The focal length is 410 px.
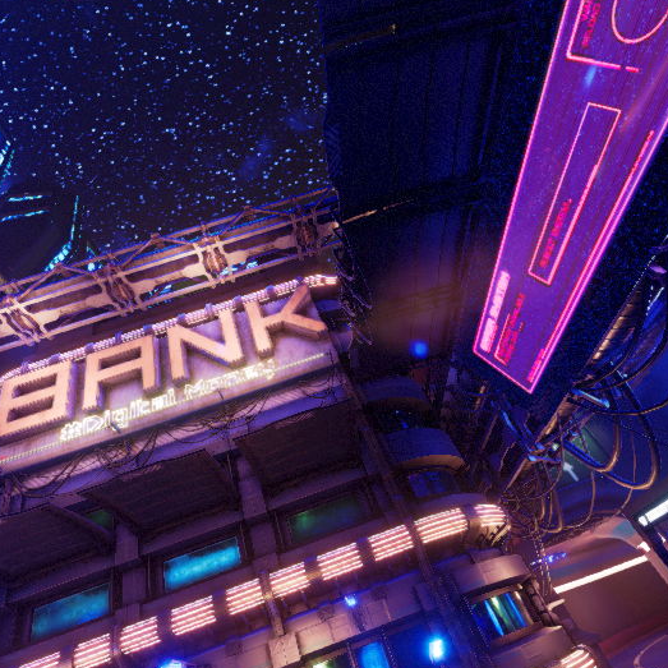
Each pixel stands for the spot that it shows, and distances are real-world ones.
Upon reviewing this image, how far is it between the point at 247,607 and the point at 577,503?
3404 cm

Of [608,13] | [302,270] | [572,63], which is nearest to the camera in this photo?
[608,13]

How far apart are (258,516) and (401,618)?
592cm

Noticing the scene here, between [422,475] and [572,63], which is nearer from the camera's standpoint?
[572,63]

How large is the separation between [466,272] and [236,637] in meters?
14.4

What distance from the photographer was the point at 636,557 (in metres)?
67.9

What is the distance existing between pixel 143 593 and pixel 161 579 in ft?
2.33

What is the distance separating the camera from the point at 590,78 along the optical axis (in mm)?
8637

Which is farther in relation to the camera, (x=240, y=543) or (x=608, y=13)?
(x=240, y=543)

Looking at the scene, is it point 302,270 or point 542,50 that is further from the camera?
point 302,270

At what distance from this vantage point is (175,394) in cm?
1795

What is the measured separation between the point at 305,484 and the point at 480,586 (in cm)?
678

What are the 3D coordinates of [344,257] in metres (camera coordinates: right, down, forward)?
(0.28, -2.37, 12.92)

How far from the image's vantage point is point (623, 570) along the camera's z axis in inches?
2612

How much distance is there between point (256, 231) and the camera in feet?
66.9

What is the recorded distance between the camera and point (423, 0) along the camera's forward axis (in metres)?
8.89

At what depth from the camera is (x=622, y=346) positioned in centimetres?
1211

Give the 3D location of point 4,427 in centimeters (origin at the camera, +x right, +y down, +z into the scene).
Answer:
(-1448, 411, 1684)

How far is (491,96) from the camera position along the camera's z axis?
10549 millimetres

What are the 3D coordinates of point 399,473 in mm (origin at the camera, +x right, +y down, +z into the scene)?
(2562, 5601, 16379)

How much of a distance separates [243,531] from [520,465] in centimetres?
1199

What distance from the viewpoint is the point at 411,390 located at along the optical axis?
765 inches

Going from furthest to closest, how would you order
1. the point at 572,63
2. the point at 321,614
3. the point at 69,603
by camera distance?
the point at 69,603, the point at 321,614, the point at 572,63
